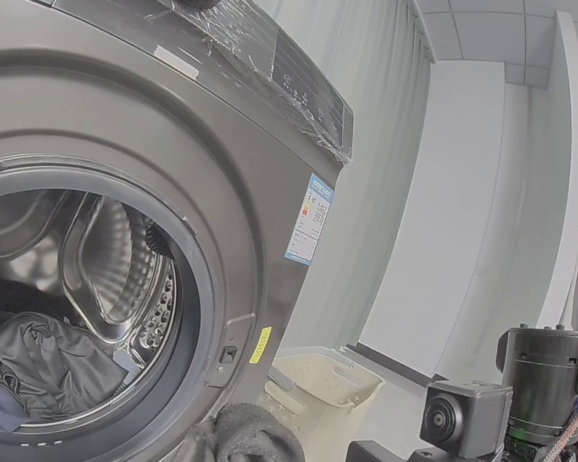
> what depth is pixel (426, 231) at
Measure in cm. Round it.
244 centimeters
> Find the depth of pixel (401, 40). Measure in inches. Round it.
80 inches
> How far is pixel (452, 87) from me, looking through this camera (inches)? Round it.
104 inches
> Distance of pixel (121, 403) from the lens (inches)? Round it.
11 inches
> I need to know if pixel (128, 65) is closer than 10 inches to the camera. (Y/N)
Y
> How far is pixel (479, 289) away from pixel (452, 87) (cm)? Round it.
191 centimeters
